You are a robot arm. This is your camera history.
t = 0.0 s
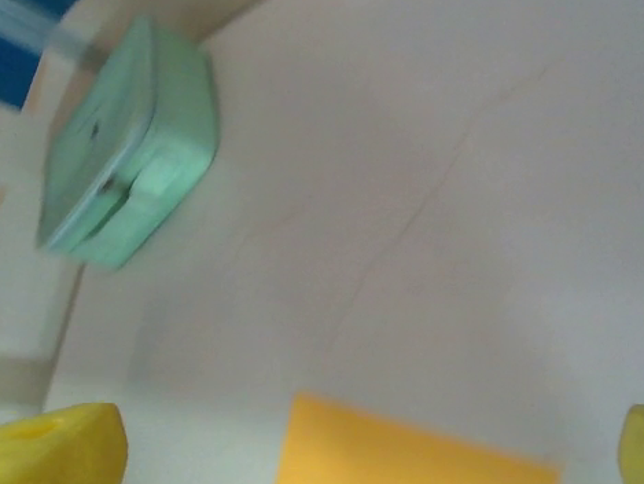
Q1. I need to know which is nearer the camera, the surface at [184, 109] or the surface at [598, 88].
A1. The surface at [598, 88].

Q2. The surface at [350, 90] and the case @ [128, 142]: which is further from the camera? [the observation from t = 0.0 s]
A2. The case @ [128, 142].

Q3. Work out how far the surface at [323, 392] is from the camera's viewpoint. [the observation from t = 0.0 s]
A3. 36.7 cm.

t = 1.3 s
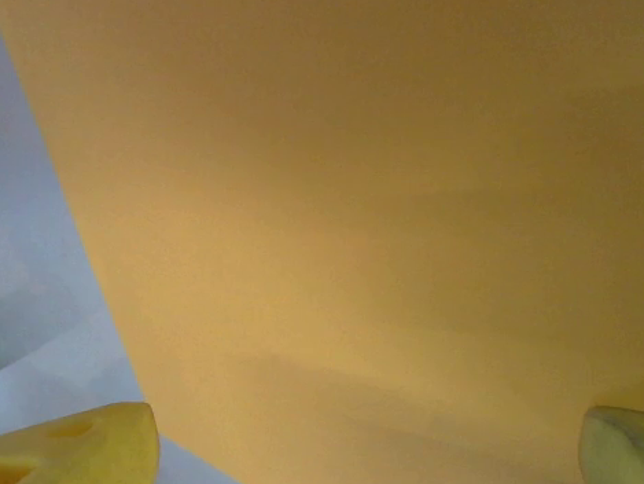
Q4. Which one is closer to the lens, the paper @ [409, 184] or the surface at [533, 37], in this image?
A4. The surface at [533, 37].

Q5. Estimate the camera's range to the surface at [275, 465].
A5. 17.1 cm.

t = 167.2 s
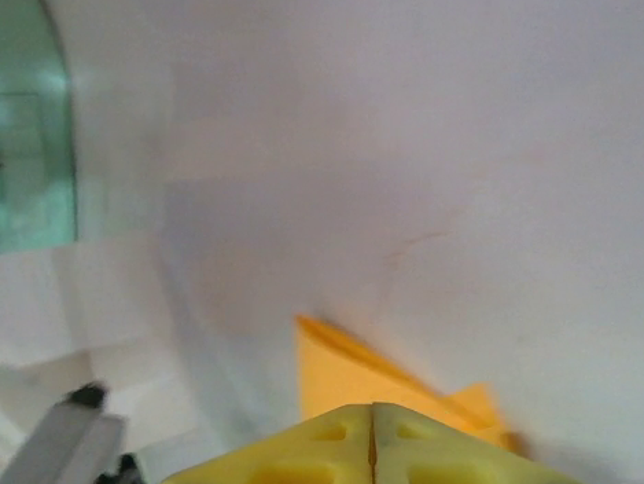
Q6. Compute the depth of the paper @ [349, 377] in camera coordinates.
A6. 15.8 cm.

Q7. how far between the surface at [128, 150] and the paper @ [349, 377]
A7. 25.6 cm.

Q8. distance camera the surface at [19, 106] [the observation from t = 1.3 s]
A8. 17.0 cm.

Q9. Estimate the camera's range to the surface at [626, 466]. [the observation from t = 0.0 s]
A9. 8.9 cm.

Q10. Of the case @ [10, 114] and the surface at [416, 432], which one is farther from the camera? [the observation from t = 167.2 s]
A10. The case @ [10, 114].

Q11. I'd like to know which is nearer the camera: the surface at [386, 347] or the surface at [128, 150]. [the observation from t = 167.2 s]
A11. The surface at [386, 347].

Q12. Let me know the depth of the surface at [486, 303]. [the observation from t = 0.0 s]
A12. 29.3 cm.

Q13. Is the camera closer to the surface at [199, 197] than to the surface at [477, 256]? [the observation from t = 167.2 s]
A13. No.

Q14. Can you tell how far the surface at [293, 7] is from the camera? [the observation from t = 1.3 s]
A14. 8.9 cm.

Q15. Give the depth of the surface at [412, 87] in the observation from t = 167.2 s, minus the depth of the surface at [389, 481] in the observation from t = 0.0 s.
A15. -18.7 cm.

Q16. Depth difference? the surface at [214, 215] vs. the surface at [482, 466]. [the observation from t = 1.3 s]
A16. 2.0 cm.

